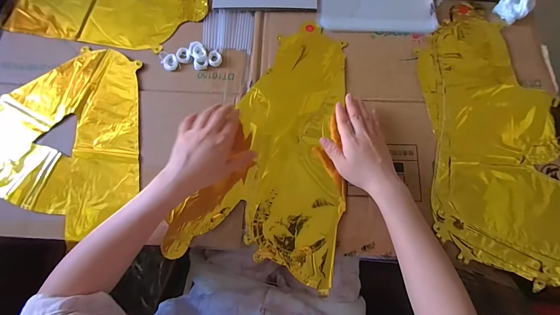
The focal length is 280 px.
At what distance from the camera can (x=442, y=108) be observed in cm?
46.4

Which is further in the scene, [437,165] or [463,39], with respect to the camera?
[463,39]

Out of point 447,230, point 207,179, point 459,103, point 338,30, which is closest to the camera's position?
point 207,179

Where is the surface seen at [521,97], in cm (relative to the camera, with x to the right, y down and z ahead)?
(39.5, -9.8, 45.7)

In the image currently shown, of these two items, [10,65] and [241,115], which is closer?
[241,115]

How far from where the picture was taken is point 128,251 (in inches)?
14.23

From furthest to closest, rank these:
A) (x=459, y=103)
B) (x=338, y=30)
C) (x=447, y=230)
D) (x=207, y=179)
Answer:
(x=338, y=30)
(x=459, y=103)
(x=447, y=230)
(x=207, y=179)

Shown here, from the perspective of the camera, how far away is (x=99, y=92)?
0.478 meters

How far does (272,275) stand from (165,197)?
1.037ft

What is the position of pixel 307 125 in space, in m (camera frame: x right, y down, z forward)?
(0.044, -0.053, 0.455)

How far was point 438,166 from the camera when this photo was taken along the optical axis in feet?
1.448

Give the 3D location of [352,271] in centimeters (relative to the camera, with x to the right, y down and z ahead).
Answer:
(14.0, 22.0, 54.2)

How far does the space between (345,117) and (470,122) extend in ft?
0.697

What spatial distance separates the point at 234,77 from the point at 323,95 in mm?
159

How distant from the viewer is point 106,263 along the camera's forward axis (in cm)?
34.5

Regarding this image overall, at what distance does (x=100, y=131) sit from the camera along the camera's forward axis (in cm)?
46.2

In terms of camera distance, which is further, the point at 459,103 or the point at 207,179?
the point at 459,103

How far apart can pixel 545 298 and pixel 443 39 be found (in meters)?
0.667

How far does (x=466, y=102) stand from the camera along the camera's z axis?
0.461 meters

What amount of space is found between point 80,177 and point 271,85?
0.341 metres

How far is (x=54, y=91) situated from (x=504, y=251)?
30.57 inches

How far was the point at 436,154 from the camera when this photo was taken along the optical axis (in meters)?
0.445

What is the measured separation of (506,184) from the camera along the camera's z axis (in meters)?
0.432
